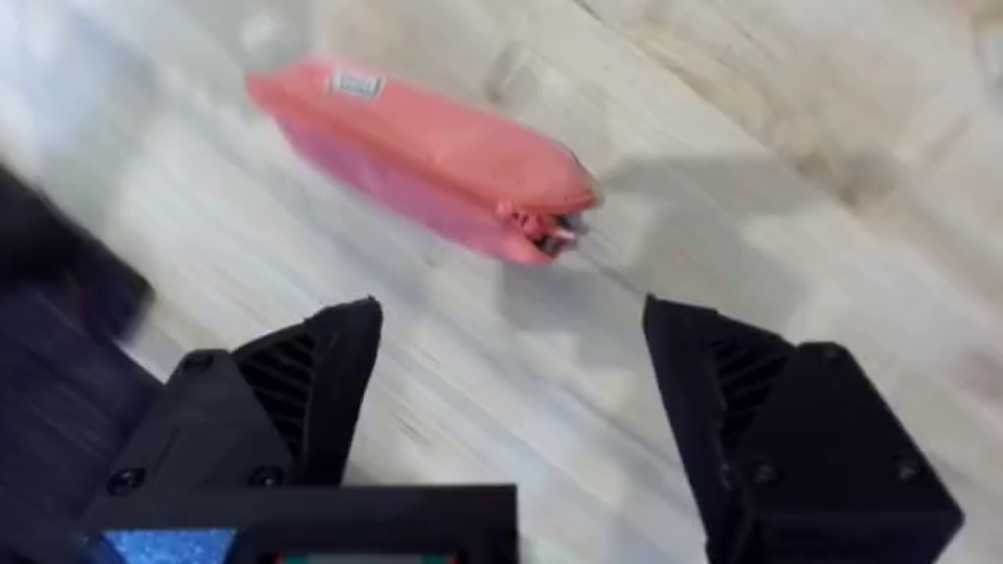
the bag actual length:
23.4 centimetres
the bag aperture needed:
8.0 centimetres
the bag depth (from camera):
33.8 centimetres
